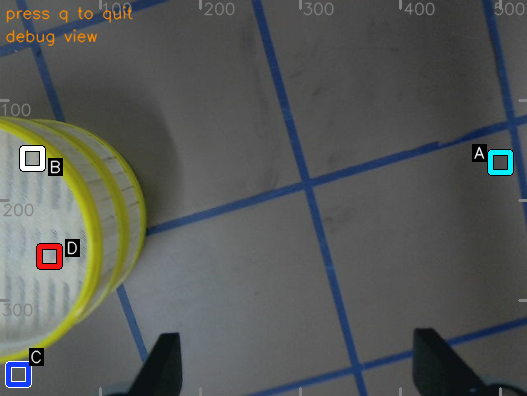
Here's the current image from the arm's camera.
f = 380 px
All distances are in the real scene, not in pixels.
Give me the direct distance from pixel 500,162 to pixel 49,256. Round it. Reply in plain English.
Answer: Looks like 48 cm.
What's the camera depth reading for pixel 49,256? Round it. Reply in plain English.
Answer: 34 cm, roughly.
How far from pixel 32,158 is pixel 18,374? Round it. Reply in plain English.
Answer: 30 cm
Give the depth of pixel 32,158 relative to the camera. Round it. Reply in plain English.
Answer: Roughly 34 cm from the viewpoint.
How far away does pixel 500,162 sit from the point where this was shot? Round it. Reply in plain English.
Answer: The depth is 43 cm.
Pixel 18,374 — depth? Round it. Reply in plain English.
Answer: It's 46 cm away.
